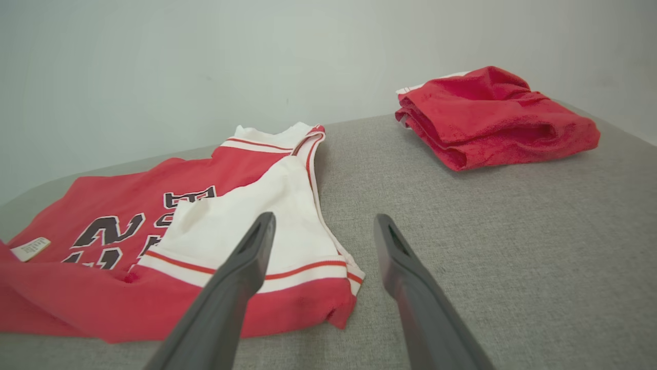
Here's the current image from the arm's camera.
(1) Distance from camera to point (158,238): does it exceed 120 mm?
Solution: Yes.
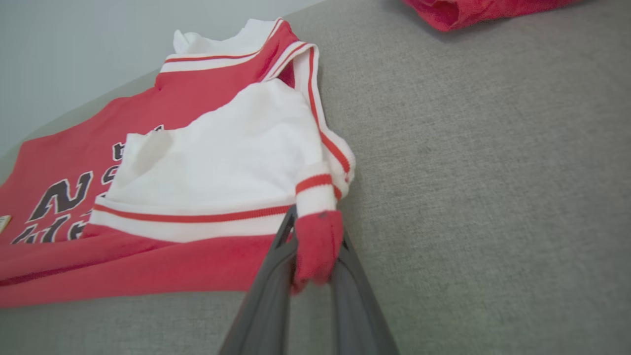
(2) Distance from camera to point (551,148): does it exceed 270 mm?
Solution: No.
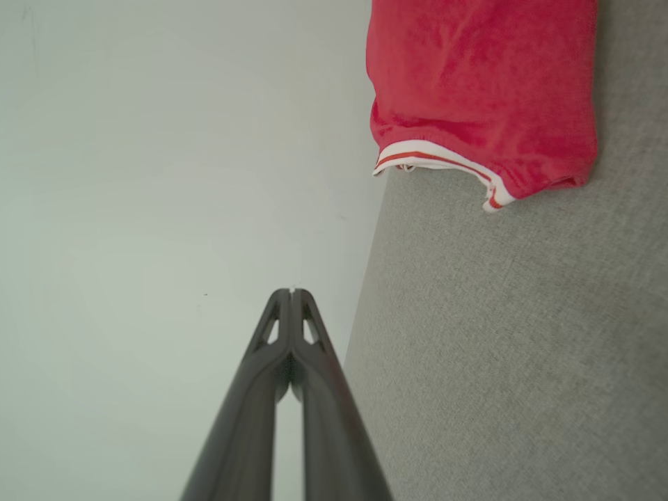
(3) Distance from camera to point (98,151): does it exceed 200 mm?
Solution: Yes.
